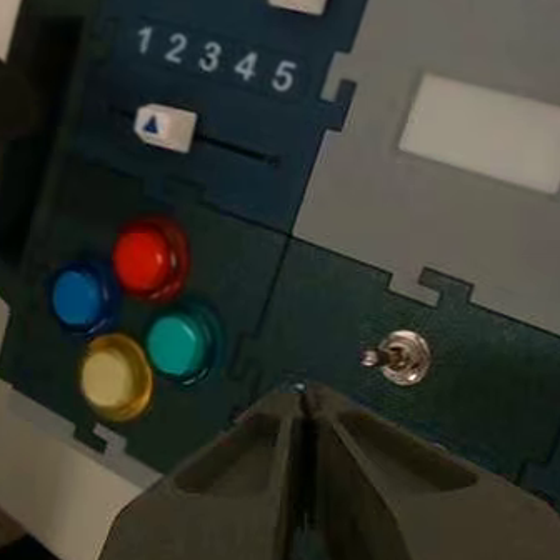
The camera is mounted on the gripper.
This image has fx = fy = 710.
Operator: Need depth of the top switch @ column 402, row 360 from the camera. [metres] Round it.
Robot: 0.22
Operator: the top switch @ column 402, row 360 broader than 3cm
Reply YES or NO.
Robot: NO
